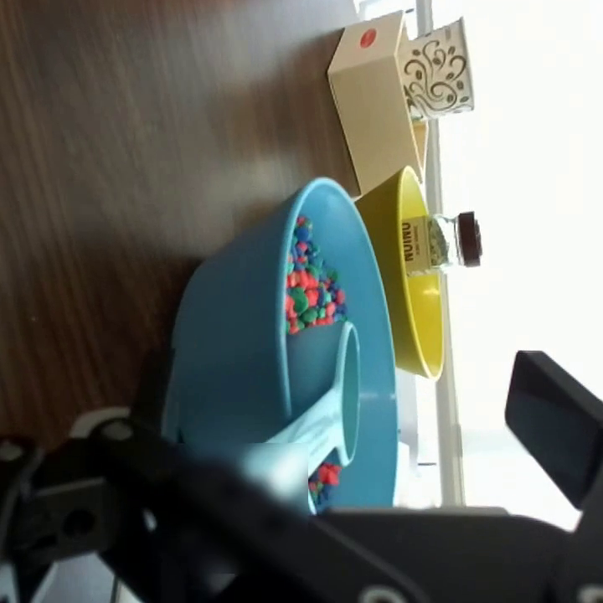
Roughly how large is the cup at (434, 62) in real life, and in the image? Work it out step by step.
True span ≈ 7.3 cm
Endpoints: (429, 32), (443, 115)
Span in pixels = √((443 - 429)² + (115 - 32)²) = 84 px
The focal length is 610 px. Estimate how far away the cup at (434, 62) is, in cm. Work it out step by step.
Depth = focal length × true span / span in pixels = 610 × 7.3 / 84 = 53.0 cm
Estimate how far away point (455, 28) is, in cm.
53.4
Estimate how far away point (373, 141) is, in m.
0.582
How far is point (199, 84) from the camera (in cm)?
32.0
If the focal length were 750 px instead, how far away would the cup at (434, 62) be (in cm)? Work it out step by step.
Depth = focal length × true span / span in pixels = 750 × 7.3 / 84 = 65.2 cm
